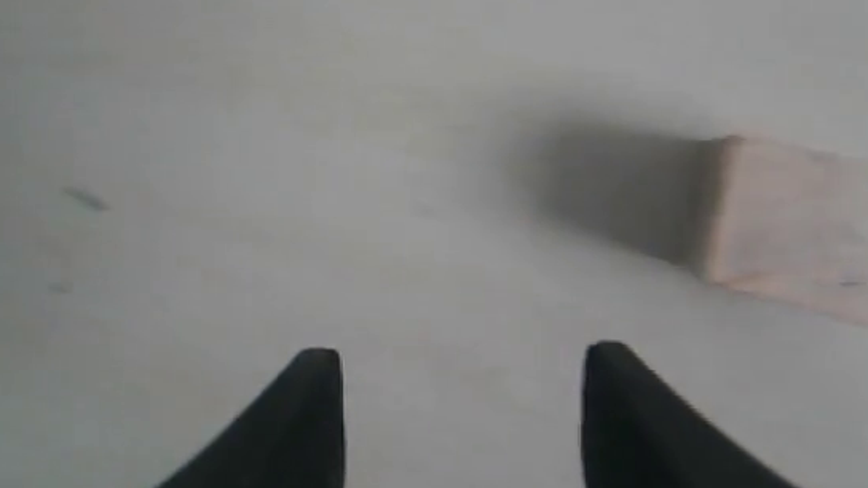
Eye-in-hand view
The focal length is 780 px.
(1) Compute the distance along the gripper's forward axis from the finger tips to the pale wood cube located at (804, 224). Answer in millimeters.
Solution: In the gripper's forward direction, the gap from the tips to the pale wood cube located at (804, 224) measures 74 mm.
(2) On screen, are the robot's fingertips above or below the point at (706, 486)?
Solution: In the image, the robot's fingertips are above the point at (706, 486).
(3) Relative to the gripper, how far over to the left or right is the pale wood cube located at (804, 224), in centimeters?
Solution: The off-center distance of the pale wood cube located at (804, 224) from the gripper centerline is 8.4 cm right.
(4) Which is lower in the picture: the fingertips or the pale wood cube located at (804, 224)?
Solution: The fingertips are lower in the picture.
